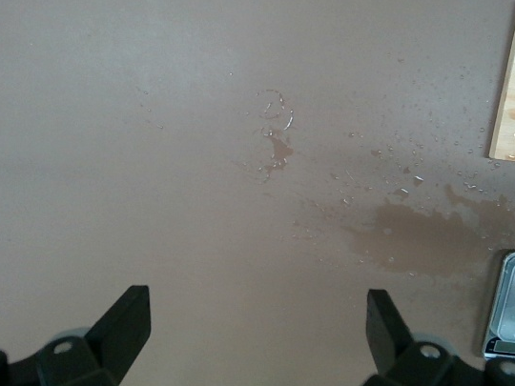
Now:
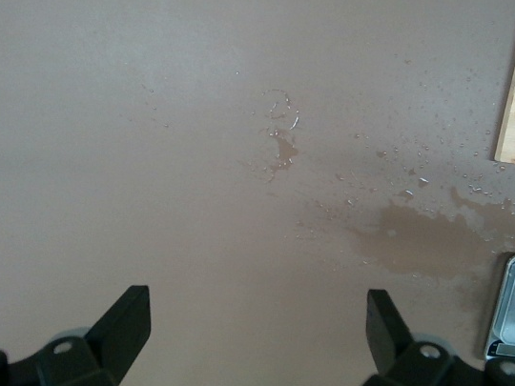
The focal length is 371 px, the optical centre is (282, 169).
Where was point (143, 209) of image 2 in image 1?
[139, 210]
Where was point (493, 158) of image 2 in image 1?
[488, 155]
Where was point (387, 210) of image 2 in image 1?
[383, 208]
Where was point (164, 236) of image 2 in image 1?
[160, 238]
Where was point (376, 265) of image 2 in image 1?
[372, 264]
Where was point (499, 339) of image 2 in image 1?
[496, 336]
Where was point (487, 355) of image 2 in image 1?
[485, 353]
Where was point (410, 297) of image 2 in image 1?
[407, 296]
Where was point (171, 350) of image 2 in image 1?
[169, 351]
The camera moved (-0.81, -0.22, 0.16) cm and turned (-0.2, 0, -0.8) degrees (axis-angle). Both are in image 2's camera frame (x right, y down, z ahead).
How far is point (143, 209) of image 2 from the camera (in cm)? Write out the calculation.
Same point in image 1: (139, 210)
Lens distortion: small
Corrected for the turn = (139, 210) rotated by (0.2, 0, 0.8) degrees = (139, 207)
Disparity in x = 139 − 143 = -4 px, too small to triangulate
Depth by eye ≈ 59.3 cm
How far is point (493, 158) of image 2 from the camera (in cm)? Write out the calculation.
Same point in image 1: (488, 155)
Lens distortion: small
Corrected for the turn = (488, 155) rotated by (0.2, 0, 0.8) degrees = (488, 157)
Disparity in x = 488 − 493 = -5 px, too small to triangulate
Depth by eye ≈ 58.7 cm
